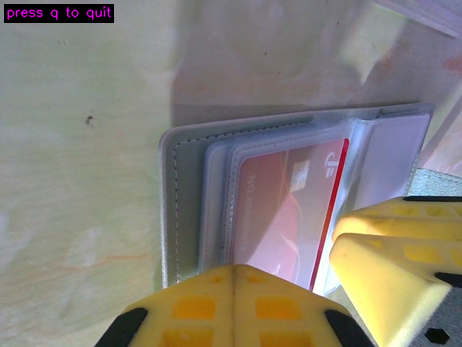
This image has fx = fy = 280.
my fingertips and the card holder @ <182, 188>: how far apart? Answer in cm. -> 3.4 cm
